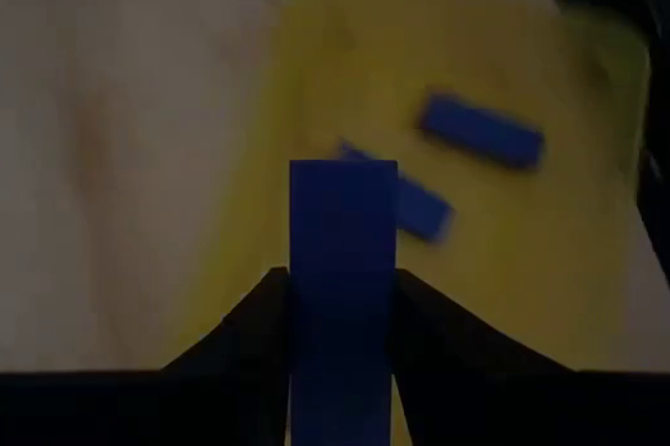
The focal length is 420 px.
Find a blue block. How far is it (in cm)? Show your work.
Pixel: (473, 128)
Endpoints: (426, 110), (540, 154)
Size in pixels = √((540 − 426)² + (154 − 110)²) = 122 px
Physical size ≈ 7.5 cm
Depth = focal length × physical size ÷ size in pixels = 420 × 7.5 ÷ 122 = 25.8 cm
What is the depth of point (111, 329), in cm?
22.5
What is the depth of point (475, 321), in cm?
7.6
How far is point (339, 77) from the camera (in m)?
0.265
